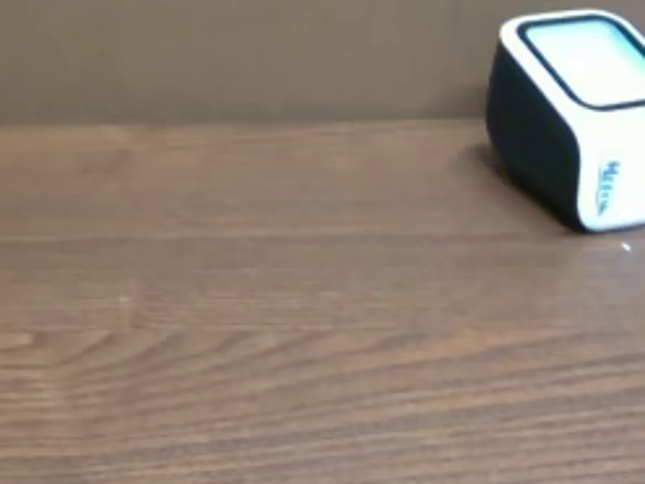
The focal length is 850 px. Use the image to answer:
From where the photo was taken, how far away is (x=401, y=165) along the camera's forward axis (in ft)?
1.853

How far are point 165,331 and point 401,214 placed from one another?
174mm

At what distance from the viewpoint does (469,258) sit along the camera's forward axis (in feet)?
1.540

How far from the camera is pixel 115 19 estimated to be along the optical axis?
0.583 m

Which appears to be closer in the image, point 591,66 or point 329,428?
point 329,428

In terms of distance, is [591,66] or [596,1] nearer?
[591,66]

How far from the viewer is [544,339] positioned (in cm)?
41.2

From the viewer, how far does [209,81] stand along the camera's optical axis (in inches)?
24.16

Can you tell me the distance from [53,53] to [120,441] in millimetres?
355

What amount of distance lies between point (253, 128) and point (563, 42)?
209 mm

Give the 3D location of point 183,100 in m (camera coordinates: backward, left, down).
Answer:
(-0.619, 0.104, -0.105)

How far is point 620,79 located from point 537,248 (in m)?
0.109

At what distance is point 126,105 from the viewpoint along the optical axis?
0.615 m

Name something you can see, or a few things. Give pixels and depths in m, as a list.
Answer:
- scanner (607, 121): 0.482 m

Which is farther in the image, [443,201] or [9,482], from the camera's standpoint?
[443,201]

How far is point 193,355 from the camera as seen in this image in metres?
0.383

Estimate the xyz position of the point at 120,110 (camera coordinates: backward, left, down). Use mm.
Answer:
(-617, 151, -98)

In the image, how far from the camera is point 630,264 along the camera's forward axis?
47.4cm
